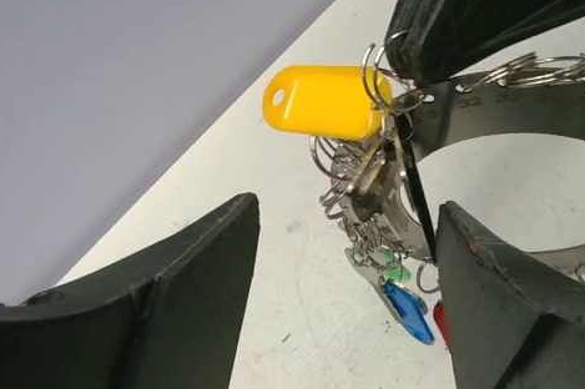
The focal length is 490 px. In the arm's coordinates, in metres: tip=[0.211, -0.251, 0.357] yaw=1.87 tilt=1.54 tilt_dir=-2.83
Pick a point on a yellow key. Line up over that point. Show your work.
Yellow key: pixel (316, 101)
Spot straight below the gripper: (377, 247)
Offset right in the image ≈ 0.001 m
Offset up in the image ≈ 0.023 m
Image right, in the arm's axes = (cos(yaw), sin(yaw)) = (cos(1.87), sin(1.87)) = (-0.295, 0.956)
Image up, in the arm's axes = (-sin(yaw), cos(yaw)) = (-0.956, -0.295)
Move = offset right × image right + offset up × image up = 0.001 × (-0.295, 0.956) + 0.023 × (-0.956, -0.295) = (-0.022, -0.006) m
Target = tip + move = (0.211, -0.251) + (-0.022, -0.006) = (0.189, -0.257) m
Length of the move = √((-0.022)² + (-0.006)²) = 0.023 m
Lined up before the move (within 0.02 m)? 0.023 ≥ 0.02, so no
